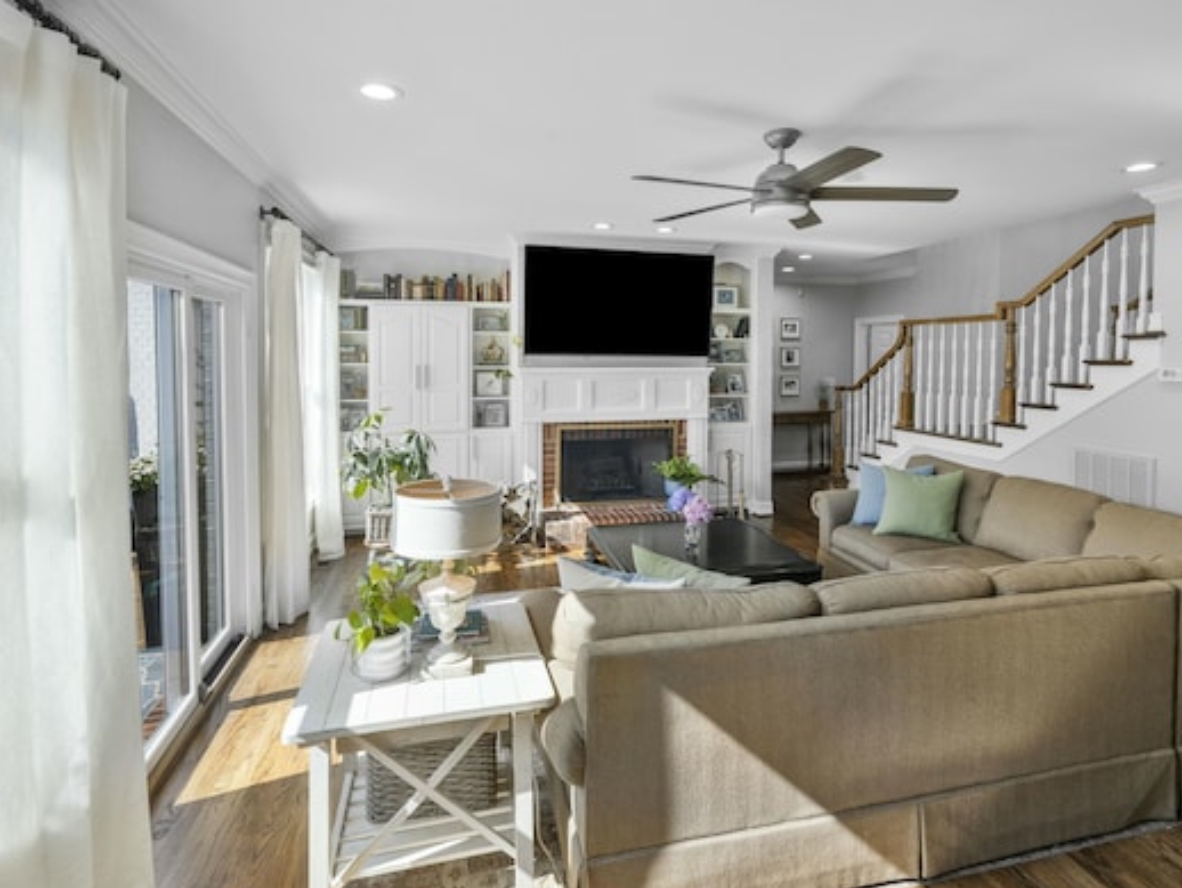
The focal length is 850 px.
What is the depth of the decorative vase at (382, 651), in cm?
237.3
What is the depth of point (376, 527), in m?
7.113
